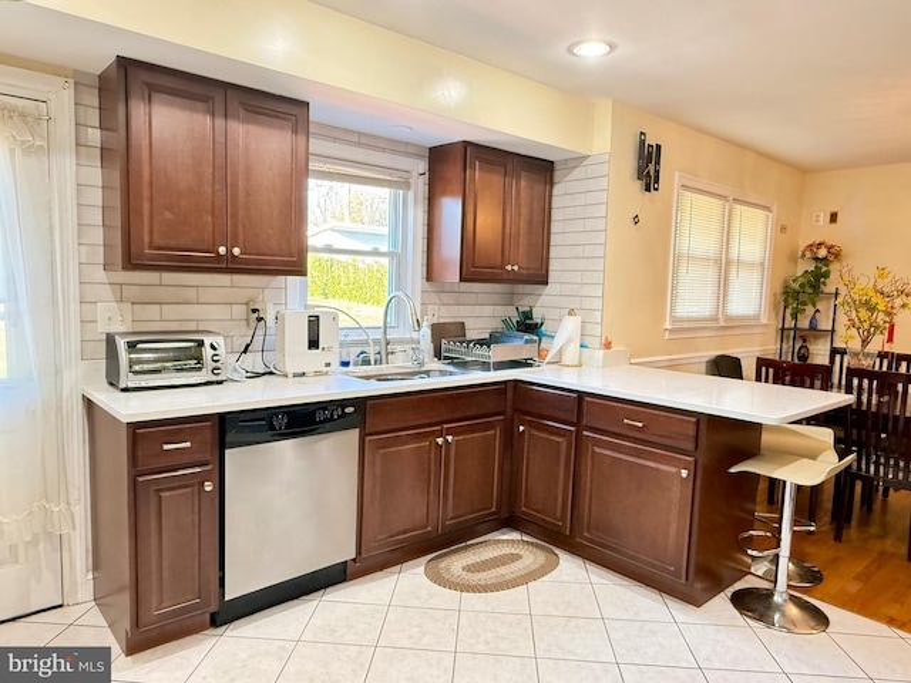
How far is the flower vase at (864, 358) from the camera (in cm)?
388.5
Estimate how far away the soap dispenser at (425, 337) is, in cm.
354.2
